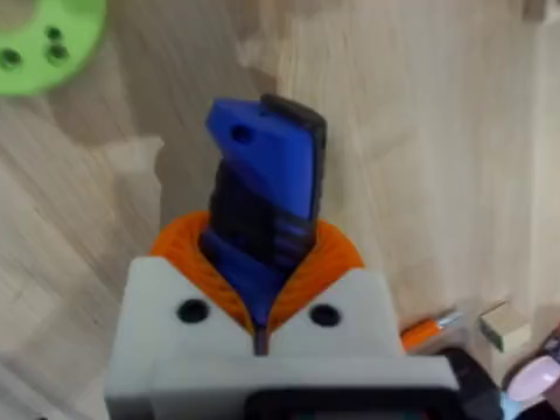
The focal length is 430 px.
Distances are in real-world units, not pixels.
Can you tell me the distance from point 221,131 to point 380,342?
0.293 ft

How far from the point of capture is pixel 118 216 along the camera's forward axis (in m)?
0.247

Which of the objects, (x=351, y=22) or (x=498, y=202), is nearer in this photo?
(x=351, y=22)

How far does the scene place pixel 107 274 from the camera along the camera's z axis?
0.265m

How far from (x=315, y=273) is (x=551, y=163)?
0.286m

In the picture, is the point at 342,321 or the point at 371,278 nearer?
the point at 342,321

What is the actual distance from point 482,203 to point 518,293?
14.7 centimetres

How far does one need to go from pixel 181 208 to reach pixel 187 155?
35 millimetres

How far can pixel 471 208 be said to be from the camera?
353 millimetres

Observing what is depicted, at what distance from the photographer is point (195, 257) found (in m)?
0.165

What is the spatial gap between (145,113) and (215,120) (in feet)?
0.282

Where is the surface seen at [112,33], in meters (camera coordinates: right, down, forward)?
(-0.080, -0.085, 0.198)

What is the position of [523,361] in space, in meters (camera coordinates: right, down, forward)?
(0.285, 0.178, 0.527)

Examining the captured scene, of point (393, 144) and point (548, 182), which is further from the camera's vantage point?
point (548, 182)

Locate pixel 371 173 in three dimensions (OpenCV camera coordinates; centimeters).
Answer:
(6.2, -2.5, 29.8)

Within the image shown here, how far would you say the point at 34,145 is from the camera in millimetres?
211

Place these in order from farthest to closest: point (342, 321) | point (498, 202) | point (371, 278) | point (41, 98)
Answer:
point (498, 202) > point (41, 98) > point (371, 278) > point (342, 321)

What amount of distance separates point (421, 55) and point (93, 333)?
10.99 inches

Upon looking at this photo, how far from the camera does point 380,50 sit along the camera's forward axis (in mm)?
254

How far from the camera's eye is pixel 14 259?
0.238 metres

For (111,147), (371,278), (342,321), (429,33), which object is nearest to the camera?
(342,321)

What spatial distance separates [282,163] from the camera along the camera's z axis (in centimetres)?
15.6

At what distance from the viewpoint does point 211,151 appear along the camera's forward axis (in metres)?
0.248
